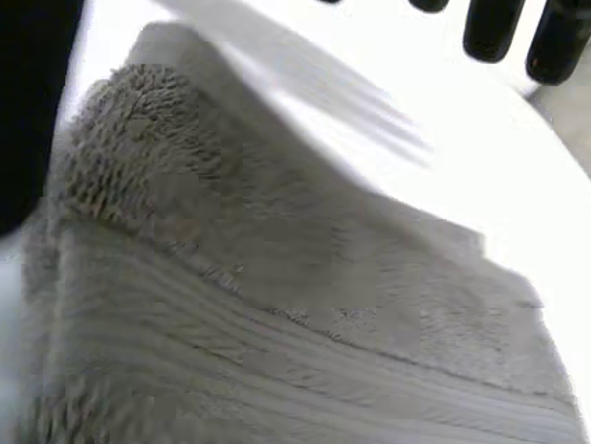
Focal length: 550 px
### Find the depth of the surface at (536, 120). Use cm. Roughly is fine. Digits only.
73

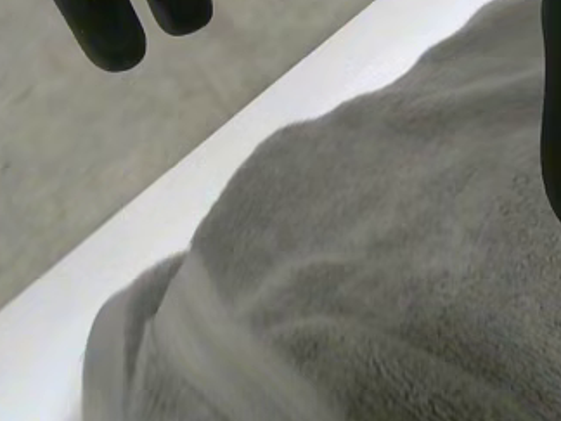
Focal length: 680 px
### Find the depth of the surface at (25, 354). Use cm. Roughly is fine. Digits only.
54

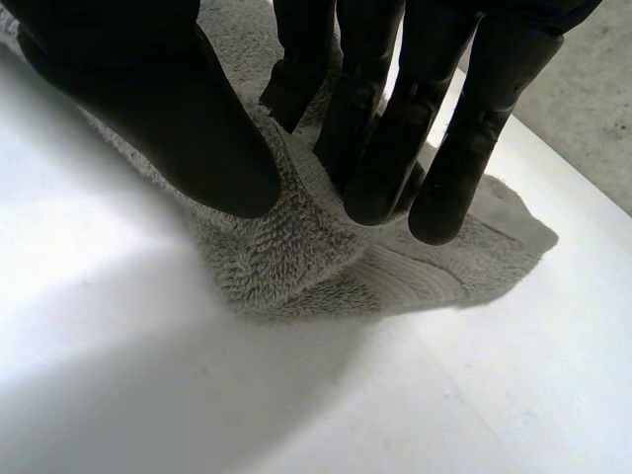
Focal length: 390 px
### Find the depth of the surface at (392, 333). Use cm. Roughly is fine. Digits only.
18

